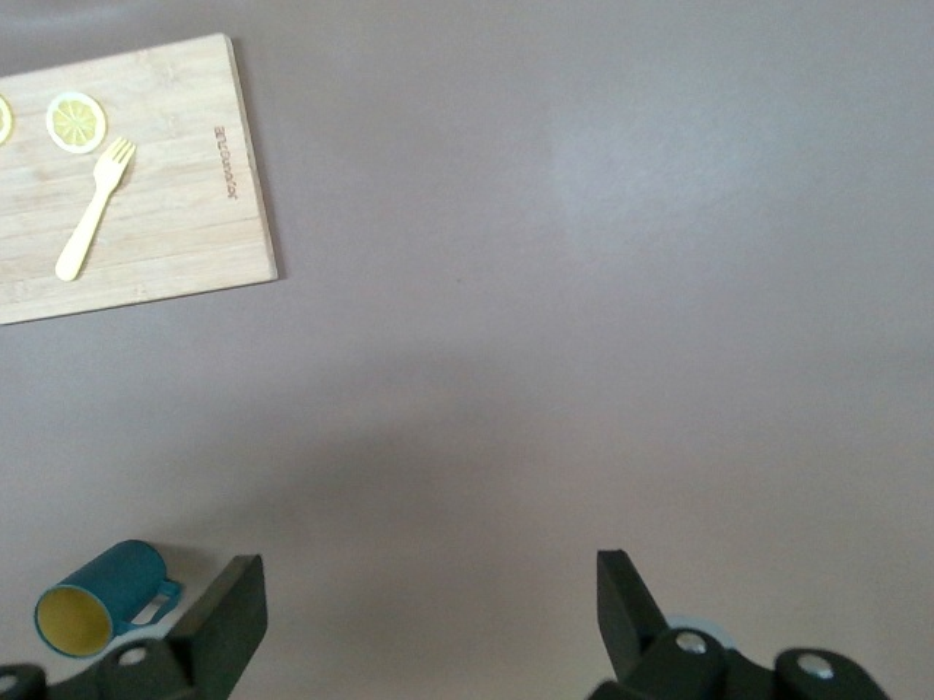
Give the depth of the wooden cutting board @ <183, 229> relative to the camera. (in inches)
22.2
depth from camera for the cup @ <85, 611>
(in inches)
22.3
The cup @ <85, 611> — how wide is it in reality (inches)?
3.1
